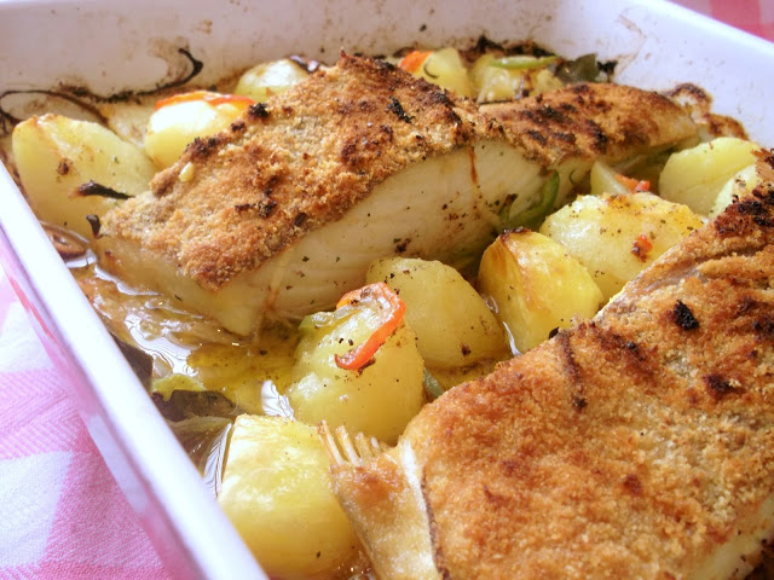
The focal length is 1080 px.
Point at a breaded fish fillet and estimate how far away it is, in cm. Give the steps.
Pixel: (359, 186)
Opposite edges: (103, 254), (674, 104)
Span in the image = √((674 - 103)² + (254 - 104)²) = 590 px
True span ≈ 17.1 cm
Distance from the camera = focal length × true span / span in the image = 1080 × 17.1 / 590 = 31.3 cm
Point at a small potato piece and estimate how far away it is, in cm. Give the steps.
Pixel: (619, 233)
Opposite edges: (541, 232), (702, 224)
Span in the image = √((702 - 541)² + (232 - 224)²) = 161 px
True span ≈ 4.7 cm
Distance from the camera = focal length × true span / span in the image = 1080 × 4.7 / 161 = 31.5 cm
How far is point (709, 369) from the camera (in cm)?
25.3
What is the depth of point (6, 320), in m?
0.354
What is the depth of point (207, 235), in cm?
29.9
